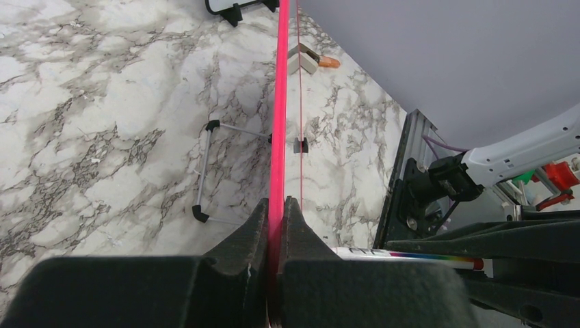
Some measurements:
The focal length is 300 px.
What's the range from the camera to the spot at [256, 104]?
51.4 cm
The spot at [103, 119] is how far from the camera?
35.7 cm
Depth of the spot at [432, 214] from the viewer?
64.9 cm
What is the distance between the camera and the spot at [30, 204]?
28.3 cm
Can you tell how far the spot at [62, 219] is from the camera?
29.1 cm
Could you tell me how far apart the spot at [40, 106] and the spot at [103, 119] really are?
6.1 cm
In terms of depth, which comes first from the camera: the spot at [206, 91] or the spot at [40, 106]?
the spot at [40, 106]
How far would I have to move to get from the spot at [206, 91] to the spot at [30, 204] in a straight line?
26.7 cm
